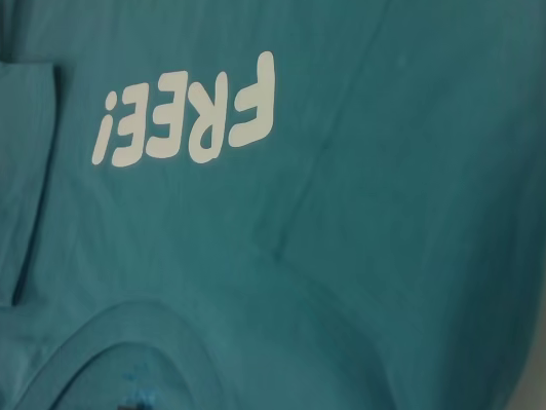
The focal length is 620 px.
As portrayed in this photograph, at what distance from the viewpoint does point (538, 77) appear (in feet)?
0.719

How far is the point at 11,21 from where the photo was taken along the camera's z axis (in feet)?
1.816

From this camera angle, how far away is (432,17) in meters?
0.252

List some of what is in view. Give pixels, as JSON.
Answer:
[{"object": "shirt", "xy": [393, 157]}]

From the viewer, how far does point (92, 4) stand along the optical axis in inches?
18.33

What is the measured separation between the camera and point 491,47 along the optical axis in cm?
23.1

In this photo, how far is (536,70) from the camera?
8.65 inches

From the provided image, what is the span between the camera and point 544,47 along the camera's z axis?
219mm
